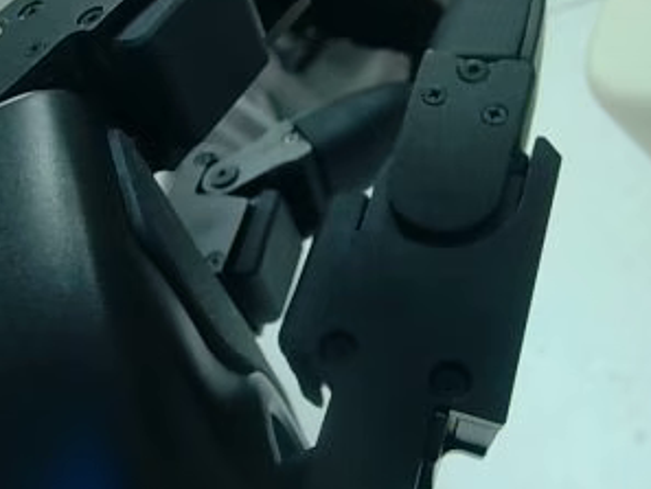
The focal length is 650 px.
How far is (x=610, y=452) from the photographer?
0.268 meters

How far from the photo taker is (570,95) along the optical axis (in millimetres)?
398

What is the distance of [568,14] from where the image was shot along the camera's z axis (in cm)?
44.4

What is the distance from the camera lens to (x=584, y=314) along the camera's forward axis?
311 mm

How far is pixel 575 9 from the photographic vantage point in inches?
17.38

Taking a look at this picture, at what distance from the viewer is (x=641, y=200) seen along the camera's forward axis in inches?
12.66

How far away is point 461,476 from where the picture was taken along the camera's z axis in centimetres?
31.6
